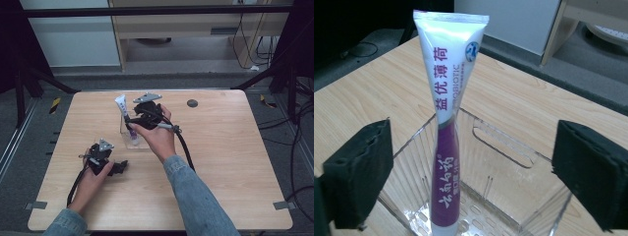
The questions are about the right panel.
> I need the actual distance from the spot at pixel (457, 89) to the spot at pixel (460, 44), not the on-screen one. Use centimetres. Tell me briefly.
Roughly 3 centimeters.
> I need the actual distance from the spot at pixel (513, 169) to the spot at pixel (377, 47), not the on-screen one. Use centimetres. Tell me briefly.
Roughly 162 centimeters.
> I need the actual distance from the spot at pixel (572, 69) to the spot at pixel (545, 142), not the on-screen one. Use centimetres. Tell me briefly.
Roughly 128 centimeters.
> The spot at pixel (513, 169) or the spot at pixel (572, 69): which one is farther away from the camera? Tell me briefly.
the spot at pixel (572, 69)
